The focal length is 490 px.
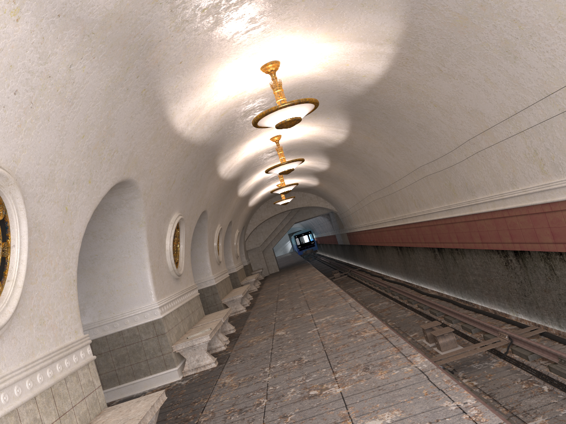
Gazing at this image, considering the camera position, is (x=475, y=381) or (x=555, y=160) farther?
(x=475, y=381)

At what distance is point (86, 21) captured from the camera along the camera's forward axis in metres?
3.66

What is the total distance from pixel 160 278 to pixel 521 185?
5692 mm

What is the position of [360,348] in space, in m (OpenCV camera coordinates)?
(0.94, 1.67, 5.97)

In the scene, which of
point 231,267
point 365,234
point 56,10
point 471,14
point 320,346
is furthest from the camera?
point 365,234

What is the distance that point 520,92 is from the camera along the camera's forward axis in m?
5.78

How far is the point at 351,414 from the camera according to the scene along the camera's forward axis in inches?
158

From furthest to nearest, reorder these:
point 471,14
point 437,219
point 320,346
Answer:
point 437,219 > point 320,346 > point 471,14

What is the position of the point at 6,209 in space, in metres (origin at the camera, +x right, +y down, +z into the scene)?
(-2.03, -0.02, 3.59)

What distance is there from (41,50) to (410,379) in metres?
3.98

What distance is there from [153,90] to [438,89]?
4111 mm

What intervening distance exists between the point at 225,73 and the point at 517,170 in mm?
4262

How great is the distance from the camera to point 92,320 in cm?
752

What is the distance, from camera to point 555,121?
5.56 metres

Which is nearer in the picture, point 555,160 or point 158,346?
point 555,160

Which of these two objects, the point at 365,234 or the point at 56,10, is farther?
the point at 365,234

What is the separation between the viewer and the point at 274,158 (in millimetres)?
14825

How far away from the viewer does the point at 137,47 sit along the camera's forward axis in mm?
4518

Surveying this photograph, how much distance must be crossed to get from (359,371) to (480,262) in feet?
18.0

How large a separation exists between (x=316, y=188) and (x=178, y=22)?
18.9 metres

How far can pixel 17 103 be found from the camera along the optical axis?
135 inches

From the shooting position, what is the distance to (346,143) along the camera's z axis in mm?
12615

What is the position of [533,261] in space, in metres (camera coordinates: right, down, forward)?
(3.83, 0.76, 7.49)
